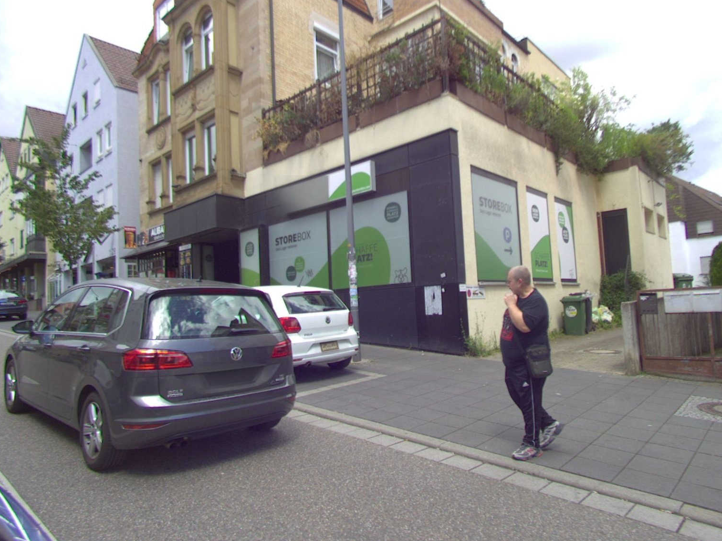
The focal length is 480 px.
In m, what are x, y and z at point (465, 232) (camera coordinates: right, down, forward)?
(2.20, -0.77, 9.92)

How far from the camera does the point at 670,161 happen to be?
17615 millimetres

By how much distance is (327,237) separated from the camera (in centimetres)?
1243

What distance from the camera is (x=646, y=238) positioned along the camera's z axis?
637 inches

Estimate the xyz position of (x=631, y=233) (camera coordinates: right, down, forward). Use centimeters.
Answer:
(948, -126, 1619)

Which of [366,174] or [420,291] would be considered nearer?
[420,291]

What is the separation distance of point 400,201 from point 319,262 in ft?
9.85

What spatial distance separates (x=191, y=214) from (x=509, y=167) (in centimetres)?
996

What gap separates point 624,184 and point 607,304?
421 centimetres

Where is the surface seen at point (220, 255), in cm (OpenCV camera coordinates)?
(-523, -53, 1810)

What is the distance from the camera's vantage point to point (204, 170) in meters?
16.2

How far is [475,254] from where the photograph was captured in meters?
10.2

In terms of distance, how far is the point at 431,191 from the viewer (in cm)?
1015

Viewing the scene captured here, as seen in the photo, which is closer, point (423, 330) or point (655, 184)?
point (423, 330)

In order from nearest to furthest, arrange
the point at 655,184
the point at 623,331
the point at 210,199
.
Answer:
the point at 623,331 → the point at 210,199 → the point at 655,184

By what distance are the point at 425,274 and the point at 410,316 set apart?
3.27ft

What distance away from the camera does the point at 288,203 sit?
1341cm

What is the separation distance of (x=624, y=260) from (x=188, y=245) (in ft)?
51.3

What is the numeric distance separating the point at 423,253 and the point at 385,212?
4.96ft

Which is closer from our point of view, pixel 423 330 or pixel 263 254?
pixel 423 330

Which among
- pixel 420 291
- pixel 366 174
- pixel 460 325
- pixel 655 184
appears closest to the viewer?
pixel 460 325

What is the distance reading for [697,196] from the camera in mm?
34327

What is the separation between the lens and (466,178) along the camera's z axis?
33.5 feet
